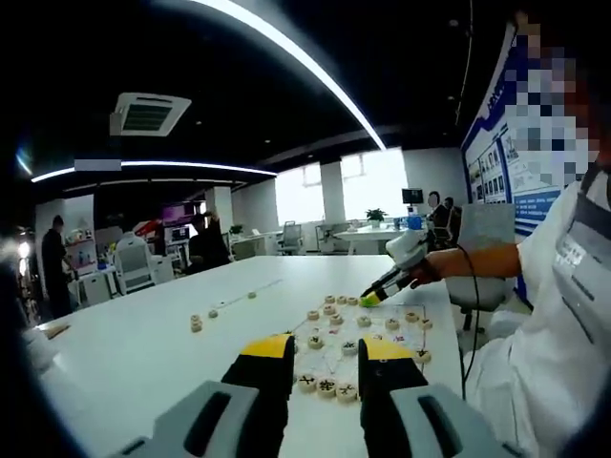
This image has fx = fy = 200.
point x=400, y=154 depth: 428.5 centimeters
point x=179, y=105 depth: 141.8 centimeters
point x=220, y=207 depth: 608.1 centimeters
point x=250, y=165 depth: 507.1 centimeters
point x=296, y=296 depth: 56.7 centimeters
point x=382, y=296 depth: 42.2 centimeters
